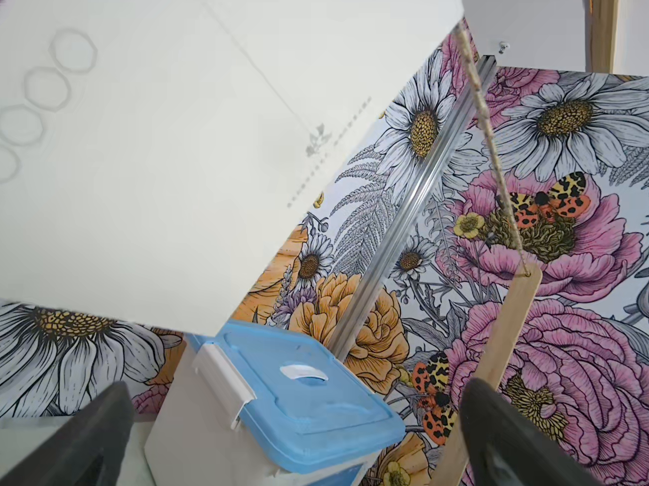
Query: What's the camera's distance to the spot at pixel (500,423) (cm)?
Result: Roughly 8.6 centimeters.
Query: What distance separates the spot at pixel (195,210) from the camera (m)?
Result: I'd estimate 0.113 meters.
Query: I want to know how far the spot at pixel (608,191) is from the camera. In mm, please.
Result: Maybe 670 millimeters.
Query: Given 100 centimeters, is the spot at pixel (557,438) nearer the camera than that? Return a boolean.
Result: true
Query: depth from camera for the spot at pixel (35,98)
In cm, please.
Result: Estimated at 6.8 centimeters.
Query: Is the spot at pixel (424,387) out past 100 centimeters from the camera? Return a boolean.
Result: false
